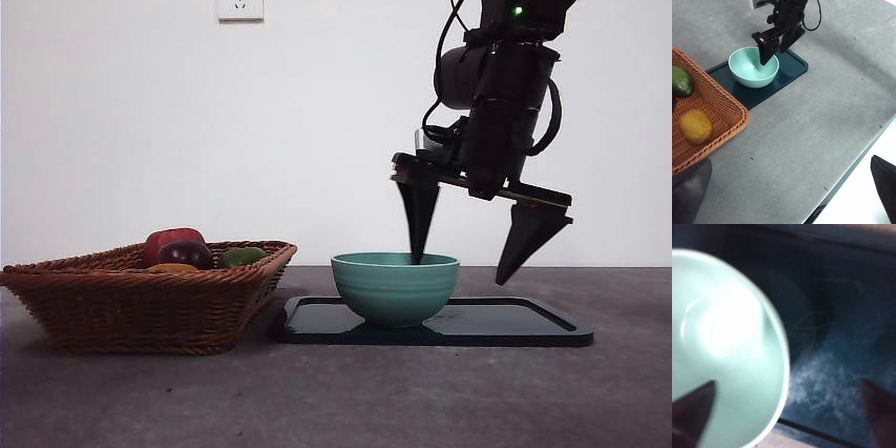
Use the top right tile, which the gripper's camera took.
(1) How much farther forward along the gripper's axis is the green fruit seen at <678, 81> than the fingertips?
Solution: 34.0cm more.
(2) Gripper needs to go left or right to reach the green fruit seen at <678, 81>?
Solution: From what I can see, left.
